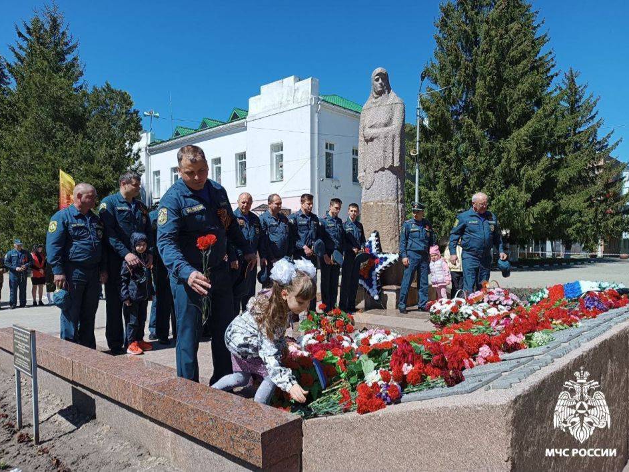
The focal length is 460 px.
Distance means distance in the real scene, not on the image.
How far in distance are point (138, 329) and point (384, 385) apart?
321cm

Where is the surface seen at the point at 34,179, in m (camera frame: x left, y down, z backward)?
(11.00, -2.21, -18.19)

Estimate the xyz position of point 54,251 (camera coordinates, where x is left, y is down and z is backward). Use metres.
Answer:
(2.34, 0.14, -4.15)

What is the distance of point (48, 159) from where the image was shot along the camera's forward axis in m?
18.3

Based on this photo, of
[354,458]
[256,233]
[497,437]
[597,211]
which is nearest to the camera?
[497,437]

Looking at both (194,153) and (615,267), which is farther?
(615,267)

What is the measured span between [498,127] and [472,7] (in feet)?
19.9

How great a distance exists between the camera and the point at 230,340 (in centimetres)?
287

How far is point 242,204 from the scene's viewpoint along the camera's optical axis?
19.0ft

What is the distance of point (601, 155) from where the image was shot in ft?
103

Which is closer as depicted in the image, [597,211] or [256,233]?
[256,233]

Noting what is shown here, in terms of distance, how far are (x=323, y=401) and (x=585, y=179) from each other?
32.5 metres

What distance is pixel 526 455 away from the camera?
192 centimetres

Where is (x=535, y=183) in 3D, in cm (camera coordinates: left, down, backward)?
(-967, -232, -2029)

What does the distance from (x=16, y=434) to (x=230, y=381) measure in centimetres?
187

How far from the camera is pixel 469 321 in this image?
416 centimetres

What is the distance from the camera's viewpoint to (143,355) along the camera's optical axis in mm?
4565

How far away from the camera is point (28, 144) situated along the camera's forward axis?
61.4ft

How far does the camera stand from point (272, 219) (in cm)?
644

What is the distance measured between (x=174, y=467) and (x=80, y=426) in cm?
116

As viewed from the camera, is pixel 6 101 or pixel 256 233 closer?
pixel 256 233

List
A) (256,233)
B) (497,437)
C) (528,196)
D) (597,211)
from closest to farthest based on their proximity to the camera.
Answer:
(497,437) → (256,233) → (528,196) → (597,211)

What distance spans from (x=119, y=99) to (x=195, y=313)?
19940 millimetres
